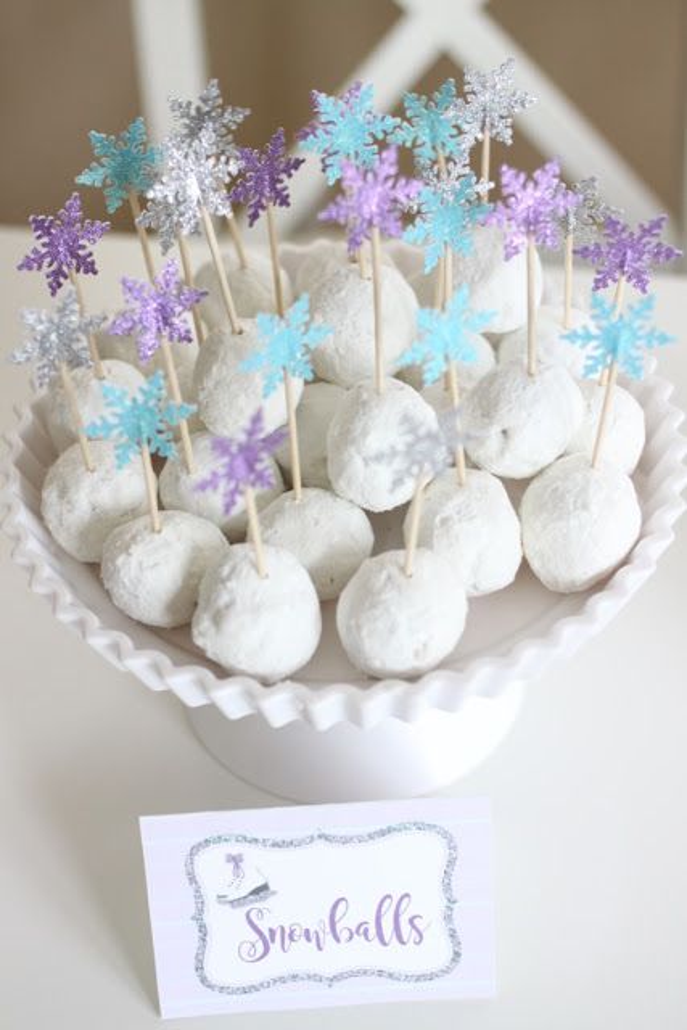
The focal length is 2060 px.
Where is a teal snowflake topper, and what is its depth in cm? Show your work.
Pixel: (618, 337)
Opposite edges: (568, 341), (673, 337)
Apparent size = sqrt((673 - 568)^2 + (341 - 337)^2) = 105 px
Real size ≈ 3.4 cm
Depth = focal length * real size / apparent size = 2060 * 3.4 / 105 = 66.7 cm
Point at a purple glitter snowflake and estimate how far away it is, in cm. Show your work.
Pixel: (372, 200)
Opposite edges: (346, 229), (398, 152)
Apparent size = sqrt((398 - 346)^2 + (229 - 152)^2) = 93 px
Real size ≈ 3.0 cm
Depth = focal length * real size / apparent size = 2060 * 3.0 / 93 = 66.5 cm
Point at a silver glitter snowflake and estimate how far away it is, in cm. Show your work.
Pixel: (187, 187)
Opposite edges: (160, 240), (213, 134)
Apparent size = sqrt((213 - 160)^2 + (240 - 134)^2) = 119 px
Real size ≈ 4.1 cm
Depth = focal length * real size / apparent size = 2060 * 4.1 / 119 = 71.0 cm
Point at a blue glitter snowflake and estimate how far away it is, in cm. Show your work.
Pixel: (139, 419)
Opposite edges: (86, 433), (193, 404)
Apparent size = sqrt((193 - 86)^2 + (433 - 404)^2) = 111 px
Real size ≈ 3.7 cm
Depth = focal length * real size / apparent size = 2060 * 3.7 / 111 = 68.7 cm
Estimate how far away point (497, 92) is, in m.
0.743
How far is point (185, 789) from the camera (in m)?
0.781
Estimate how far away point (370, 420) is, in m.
0.700
